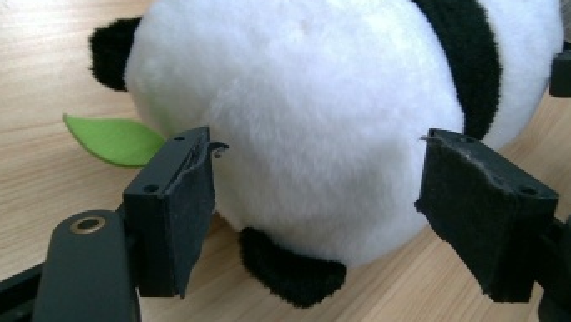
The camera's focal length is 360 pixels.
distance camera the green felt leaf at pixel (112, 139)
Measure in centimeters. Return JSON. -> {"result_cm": 17.3}
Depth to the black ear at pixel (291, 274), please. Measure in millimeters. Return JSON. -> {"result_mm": 138}
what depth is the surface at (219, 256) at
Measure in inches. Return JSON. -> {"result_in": 6.5}
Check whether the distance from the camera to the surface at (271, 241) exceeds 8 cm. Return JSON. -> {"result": true}
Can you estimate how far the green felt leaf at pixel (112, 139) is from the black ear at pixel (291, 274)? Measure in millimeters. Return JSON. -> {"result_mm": 106}
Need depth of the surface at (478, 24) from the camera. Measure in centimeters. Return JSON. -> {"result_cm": 14.5}
